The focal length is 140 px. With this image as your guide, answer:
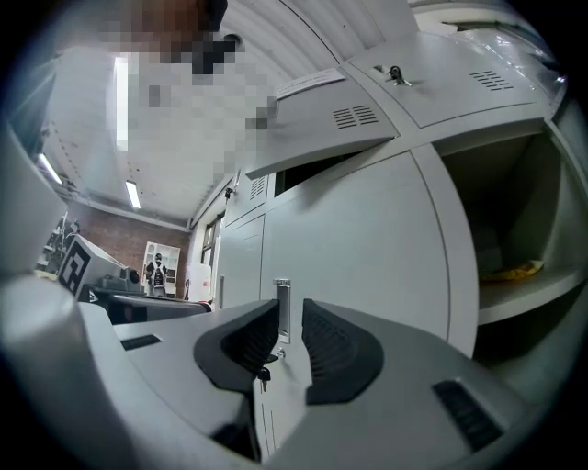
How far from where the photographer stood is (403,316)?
109mm

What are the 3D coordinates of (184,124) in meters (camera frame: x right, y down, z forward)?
(-1.407, -1.359, 1.230)

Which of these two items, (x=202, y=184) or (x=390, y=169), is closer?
(x=390, y=169)

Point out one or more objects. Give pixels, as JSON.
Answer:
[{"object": "key", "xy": [263, 374]}]

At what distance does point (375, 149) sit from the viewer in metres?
0.172

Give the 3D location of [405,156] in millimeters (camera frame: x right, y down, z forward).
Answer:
(146, -97, 140)

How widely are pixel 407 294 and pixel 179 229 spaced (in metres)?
4.975

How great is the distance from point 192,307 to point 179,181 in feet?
10.626

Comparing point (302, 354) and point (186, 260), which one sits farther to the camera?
point (186, 260)

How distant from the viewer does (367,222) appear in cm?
16.3

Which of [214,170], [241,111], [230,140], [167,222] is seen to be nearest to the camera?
[241,111]

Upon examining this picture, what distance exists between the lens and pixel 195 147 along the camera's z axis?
5.282 feet

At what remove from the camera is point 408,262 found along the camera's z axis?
12.1cm

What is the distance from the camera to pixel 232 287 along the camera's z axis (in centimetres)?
36.1

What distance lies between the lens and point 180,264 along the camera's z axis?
3.339m

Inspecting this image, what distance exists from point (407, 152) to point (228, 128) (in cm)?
203.9

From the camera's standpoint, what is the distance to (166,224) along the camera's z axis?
126.73 inches

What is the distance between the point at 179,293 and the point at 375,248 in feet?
15.687
